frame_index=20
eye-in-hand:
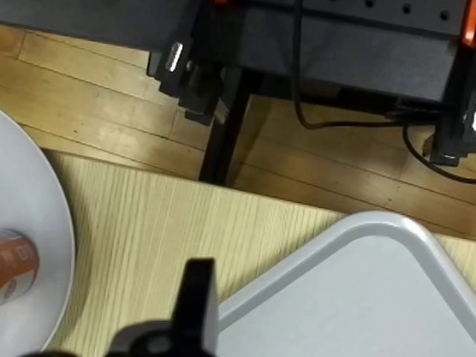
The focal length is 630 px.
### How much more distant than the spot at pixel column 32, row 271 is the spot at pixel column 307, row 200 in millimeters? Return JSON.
{"answer_mm": 791}

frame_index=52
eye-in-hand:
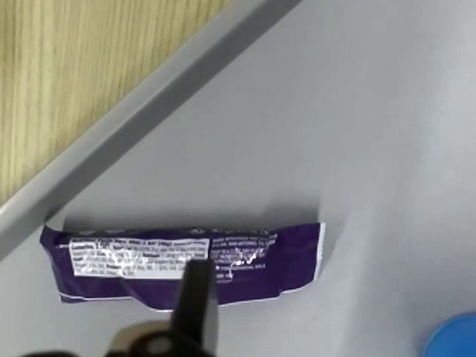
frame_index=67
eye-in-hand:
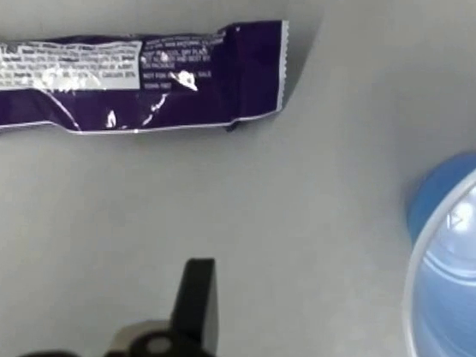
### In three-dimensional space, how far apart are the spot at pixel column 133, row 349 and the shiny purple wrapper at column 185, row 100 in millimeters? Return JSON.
{"answer_mm": 157}

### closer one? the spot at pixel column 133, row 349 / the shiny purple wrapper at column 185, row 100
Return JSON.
{"answer": "spot at pixel column 133, row 349"}

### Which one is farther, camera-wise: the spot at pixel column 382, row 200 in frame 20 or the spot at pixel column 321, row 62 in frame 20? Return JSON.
{"answer": "spot at pixel column 382, row 200 in frame 20"}

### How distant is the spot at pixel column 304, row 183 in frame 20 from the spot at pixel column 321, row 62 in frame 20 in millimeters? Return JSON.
{"answer_mm": 830}

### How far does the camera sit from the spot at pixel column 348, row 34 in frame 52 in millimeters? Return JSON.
{"answer_mm": 317}

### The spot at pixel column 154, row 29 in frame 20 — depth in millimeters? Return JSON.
{"answer_mm": 445}

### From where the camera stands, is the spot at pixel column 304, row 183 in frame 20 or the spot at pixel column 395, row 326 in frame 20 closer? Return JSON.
{"answer": "spot at pixel column 395, row 326 in frame 20"}

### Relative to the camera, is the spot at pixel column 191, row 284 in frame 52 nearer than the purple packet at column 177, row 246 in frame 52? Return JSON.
{"answer": true}

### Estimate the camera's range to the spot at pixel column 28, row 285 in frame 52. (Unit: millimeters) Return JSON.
{"answer_mm": 349}

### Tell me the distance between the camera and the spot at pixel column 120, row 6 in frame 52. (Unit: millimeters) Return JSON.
{"answer_mm": 323}

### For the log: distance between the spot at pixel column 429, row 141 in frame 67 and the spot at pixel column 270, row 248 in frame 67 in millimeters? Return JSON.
{"answer_mm": 85}

